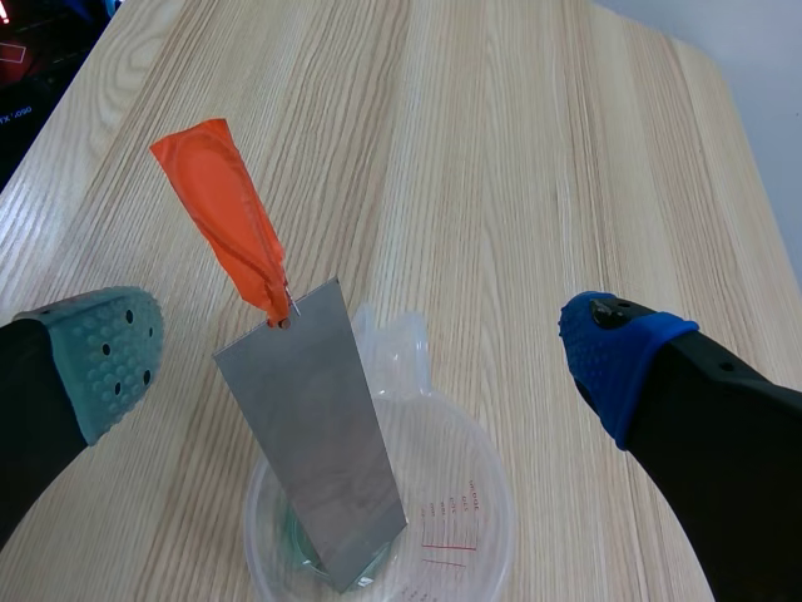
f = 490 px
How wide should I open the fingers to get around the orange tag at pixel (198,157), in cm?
1.7 centimeters
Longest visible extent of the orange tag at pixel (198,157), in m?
0.053 meters
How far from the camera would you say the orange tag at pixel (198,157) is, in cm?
11.7 centimeters
